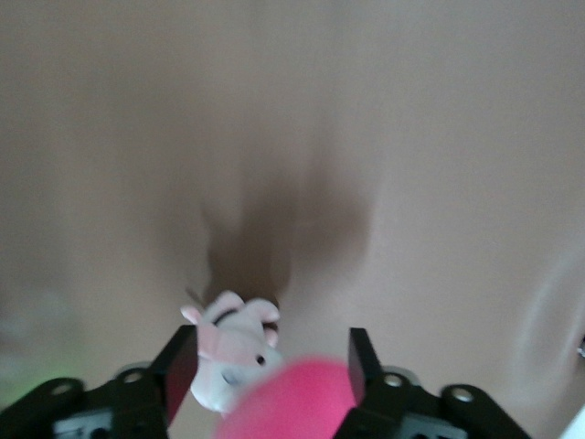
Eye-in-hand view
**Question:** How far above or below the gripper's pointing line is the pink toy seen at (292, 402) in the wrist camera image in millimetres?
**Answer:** 66 mm down

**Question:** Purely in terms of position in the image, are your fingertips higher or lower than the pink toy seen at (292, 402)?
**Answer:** Higher

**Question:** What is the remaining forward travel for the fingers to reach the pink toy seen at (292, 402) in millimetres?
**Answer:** Around 70 mm

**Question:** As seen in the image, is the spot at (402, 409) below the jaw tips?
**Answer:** Yes

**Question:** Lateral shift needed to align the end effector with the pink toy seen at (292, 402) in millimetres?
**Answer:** 9 mm right

